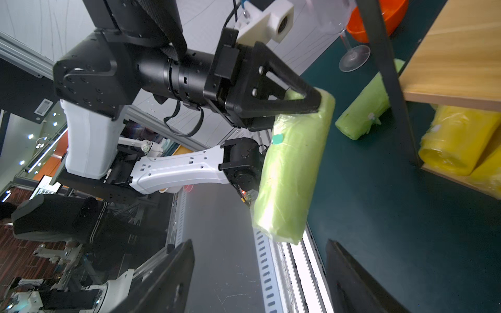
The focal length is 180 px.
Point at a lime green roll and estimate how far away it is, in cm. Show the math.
Pixel: (292, 167)
Edges: (265, 156), (318, 170)
Span in pixels = √((318 - 265)² + (170 - 156)²) = 55 px
True span ≈ 5.1 cm
Depth = focal length × true span / span in pixels = 180 × 5.1 / 55 = 16.7 cm
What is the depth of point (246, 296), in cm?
35.3
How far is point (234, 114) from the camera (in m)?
0.159
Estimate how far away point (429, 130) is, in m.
0.225
